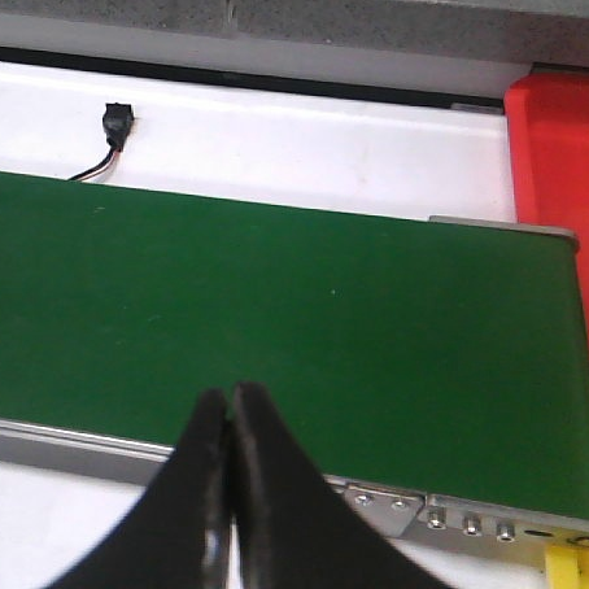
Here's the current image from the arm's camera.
What lateral and vertical jog brings the TCP onto the line toward the yellow tray located at <571, 568> (cm)? No need to be exact. Just the number. Count right and up as positive.
Answer:
[15, -16]
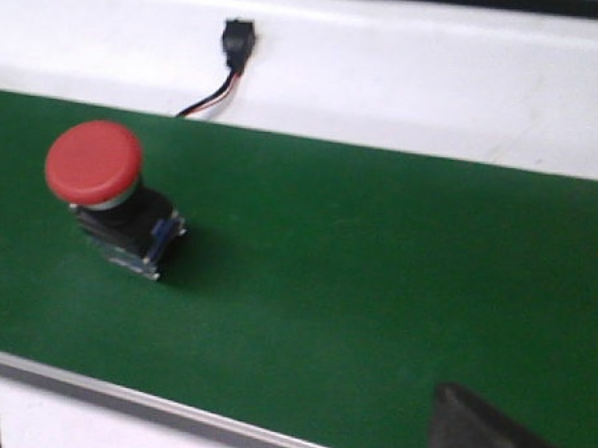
What lateral and vertical jog brings the TCP onto the line toward the red button located at <95, 159> (cm)? No need to be exact. Just the number. Count right and up as positive.
Answer:
[-4, 2]
